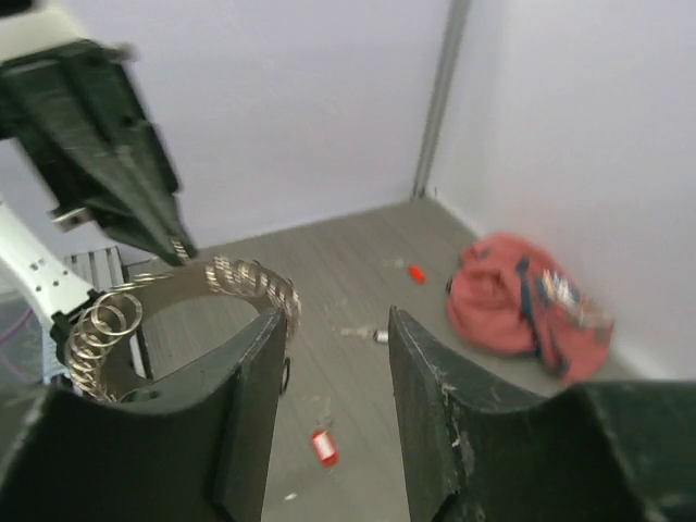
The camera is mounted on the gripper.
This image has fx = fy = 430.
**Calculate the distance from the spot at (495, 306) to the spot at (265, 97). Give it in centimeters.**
roughly 55.4 centimeters

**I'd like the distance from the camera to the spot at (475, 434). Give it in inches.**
roughly 2.0 inches

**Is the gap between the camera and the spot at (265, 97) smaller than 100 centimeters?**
yes

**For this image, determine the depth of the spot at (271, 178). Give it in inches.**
roughly 35.6 inches

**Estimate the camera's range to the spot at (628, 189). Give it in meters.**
roughly 0.664 meters

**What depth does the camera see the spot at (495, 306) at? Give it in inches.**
roughly 27.5 inches

